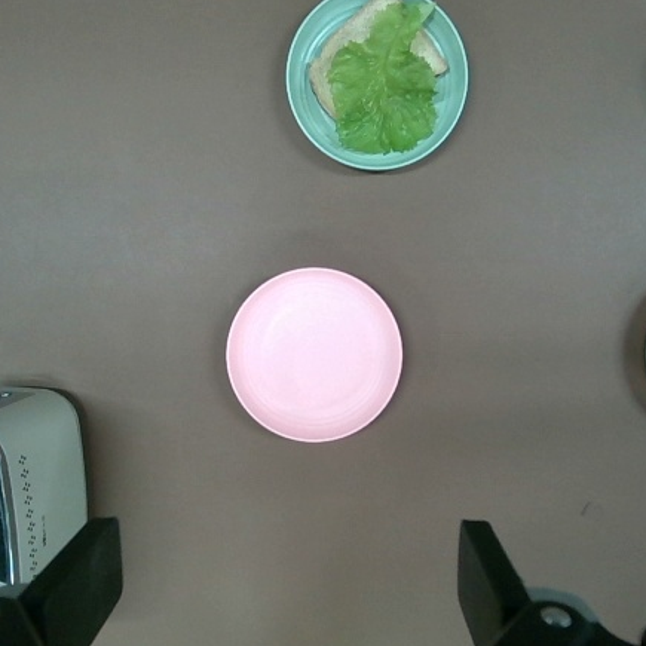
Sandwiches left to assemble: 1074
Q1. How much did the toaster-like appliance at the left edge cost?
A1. I can't tell its price from the photo.

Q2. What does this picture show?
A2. It shows a top-down view of a tabletop with an empty pink plate, a teal plate of bread and lettuce, part of a pale appliance, and black gripper fingers.

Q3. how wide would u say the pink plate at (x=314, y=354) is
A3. around 203mm

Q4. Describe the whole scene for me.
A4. Seen from above, a gray-brown surface holds an empty pink plate in the middle and a teal plate with bread and a green lettuce leaf at the top. A pale appliance that looks like a toaster is partly visible at the left edge, and a dark rounded shape is cut off at the right edge. Two black gripper fingers reach in from the bottom corners.

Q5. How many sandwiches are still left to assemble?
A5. 1074 sandwiches

